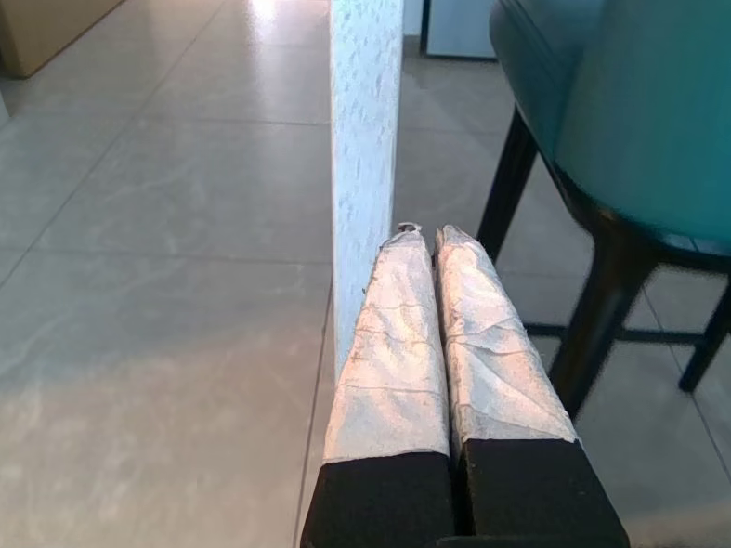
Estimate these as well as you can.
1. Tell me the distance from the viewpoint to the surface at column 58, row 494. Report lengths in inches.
about 31 inches
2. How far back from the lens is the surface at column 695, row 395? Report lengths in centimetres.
about 96 centimetres
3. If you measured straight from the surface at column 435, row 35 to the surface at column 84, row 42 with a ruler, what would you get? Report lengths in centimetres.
about 119 centimetres
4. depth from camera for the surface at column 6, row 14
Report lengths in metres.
about 1.72 metres
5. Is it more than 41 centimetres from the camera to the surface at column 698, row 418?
yes
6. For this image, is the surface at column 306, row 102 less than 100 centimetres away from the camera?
no
